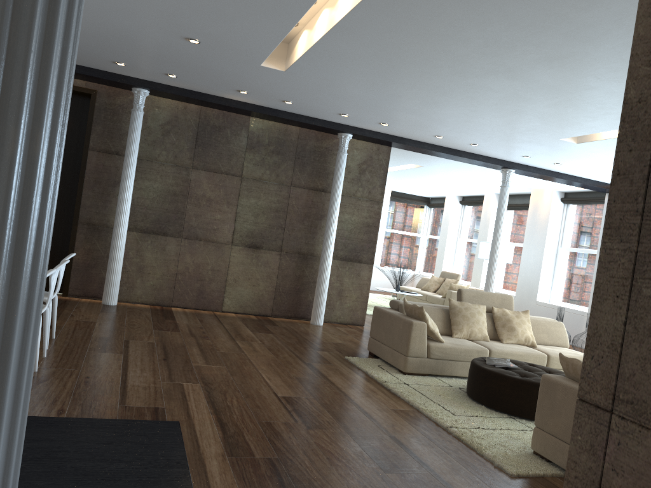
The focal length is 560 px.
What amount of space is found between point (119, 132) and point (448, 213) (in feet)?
32.7

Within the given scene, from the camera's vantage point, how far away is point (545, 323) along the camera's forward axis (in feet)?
23.5

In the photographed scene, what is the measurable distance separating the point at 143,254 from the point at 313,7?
14.4 feet

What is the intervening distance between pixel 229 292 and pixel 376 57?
14.5 ft

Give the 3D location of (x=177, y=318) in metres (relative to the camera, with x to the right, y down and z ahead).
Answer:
(-1.92, 0.96, 7.28)

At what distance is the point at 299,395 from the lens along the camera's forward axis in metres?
4.61

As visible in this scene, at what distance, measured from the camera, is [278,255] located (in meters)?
8.50

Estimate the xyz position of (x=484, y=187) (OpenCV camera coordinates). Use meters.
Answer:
(3.64, -1.29, 12.95)

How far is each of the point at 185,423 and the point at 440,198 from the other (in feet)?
45.5

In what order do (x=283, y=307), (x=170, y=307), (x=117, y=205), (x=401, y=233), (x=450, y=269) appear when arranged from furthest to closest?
(x=401, y=233)
(x=450, y=269)
(x=283, y=307)
(x=170, y=307)
(x=117, y=205)

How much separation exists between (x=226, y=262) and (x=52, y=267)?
2347 millimetres

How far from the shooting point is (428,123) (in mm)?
7403

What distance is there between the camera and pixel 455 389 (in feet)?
18.2

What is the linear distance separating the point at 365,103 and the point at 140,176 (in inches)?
129

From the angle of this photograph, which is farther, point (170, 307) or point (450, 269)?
point (450, 269)

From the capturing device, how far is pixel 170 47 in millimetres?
5761

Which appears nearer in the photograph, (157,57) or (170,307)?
(157,57)

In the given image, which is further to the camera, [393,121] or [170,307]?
[170,307]

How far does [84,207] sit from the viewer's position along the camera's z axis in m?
7.60

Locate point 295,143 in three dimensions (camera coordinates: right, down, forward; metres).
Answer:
(-0.44, -1.51, 8.48)

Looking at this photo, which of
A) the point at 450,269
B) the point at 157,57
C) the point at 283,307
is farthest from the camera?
the point at 450,269

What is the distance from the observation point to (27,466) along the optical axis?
0.76 m

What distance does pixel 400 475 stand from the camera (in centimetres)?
329
